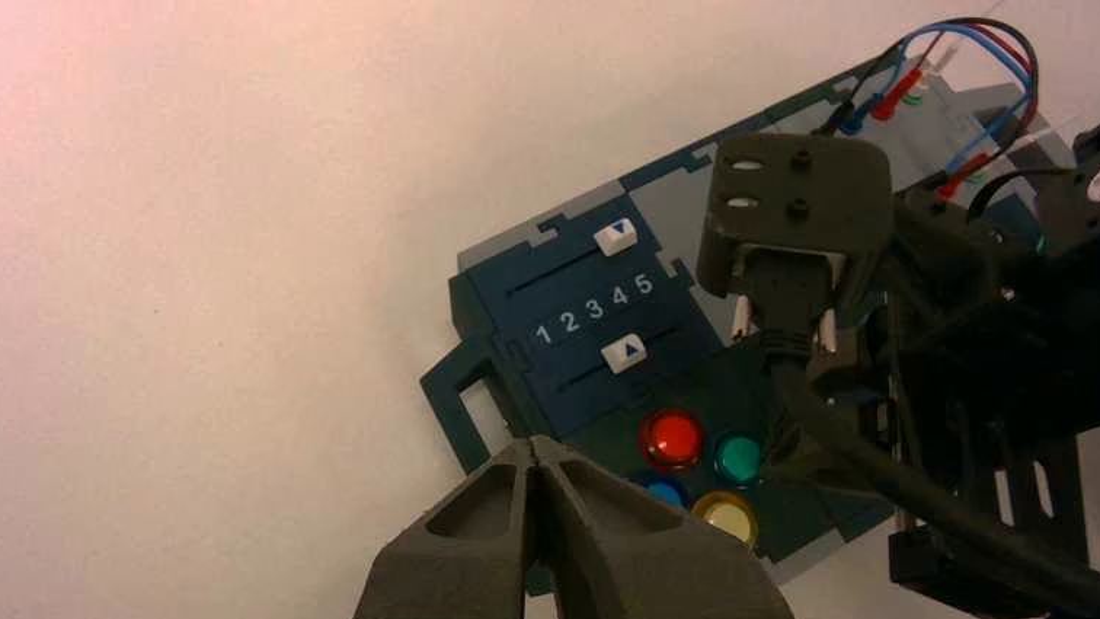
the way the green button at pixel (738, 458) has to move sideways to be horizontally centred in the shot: left.
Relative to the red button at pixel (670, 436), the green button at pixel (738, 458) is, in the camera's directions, 3.4 cm to the right, 1.1 cm down and 0.0 cm back.
